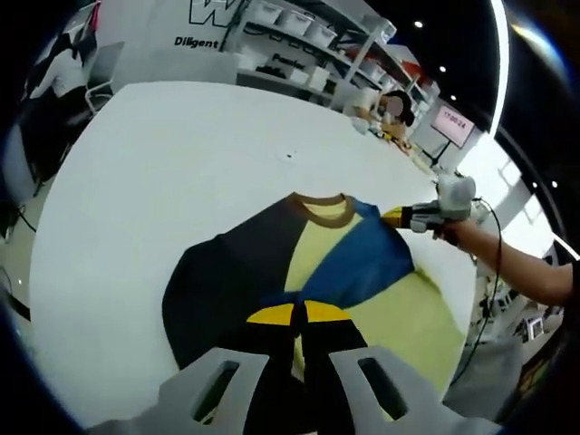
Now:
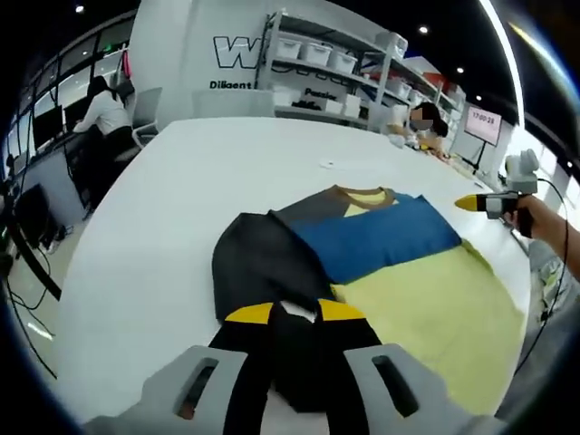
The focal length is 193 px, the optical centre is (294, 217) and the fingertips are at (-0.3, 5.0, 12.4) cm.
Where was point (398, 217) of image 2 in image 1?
[357, 240]
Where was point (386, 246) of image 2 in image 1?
[343, 278]
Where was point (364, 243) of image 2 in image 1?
[321, 274]
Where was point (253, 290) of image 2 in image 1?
[208, 334]
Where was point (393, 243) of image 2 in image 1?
[350, 273]
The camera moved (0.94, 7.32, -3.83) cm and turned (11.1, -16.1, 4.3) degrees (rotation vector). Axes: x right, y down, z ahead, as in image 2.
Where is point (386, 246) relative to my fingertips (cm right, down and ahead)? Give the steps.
Match in image 1: (343, 278)
Lens distortion: small
With the camera's turn undone = (343, 278) rotated by (-11.1, 16.1, -4.3) degrees = (423, 327)
Shift in y = 327 - 246 = 81 px
Pixels from centre = 327 - 217 = 110 px
Depth = (focal length * move down - pixels from centre * move ahead) / shift = (193 * 7.32 - 110 * (-3.83)) / 81 = (1412.76 - (-421.3)) / 81 = 1834.06 / 81 = 22.6 cm
Right of the camera: about 11.9 cm
Down from the camera: about 3.8 cm
From the fingertips = (right, down, depth) - fingertips = (11.9, 3.8, 22.6) - (-0.3, 5.0, 12.4) = (12.2, -1.2, 10.2) cm
Between the fingers? no
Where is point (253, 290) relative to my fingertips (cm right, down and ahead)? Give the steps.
Match in image 1: (208, 334)
Lens distortion: too large to triangulate
Depth: about 14.4 cm
Right of the camera: about -3.3 cm
Down from the camera: about 5.8 cm
From the fingertips = (right, down, depth) - fingertips = (-3.3, 5.8, 14.4) - (-0.3, 5.0, 12.4) = (-3.0, 0.8, 2.0) cm
Between the fingers? no
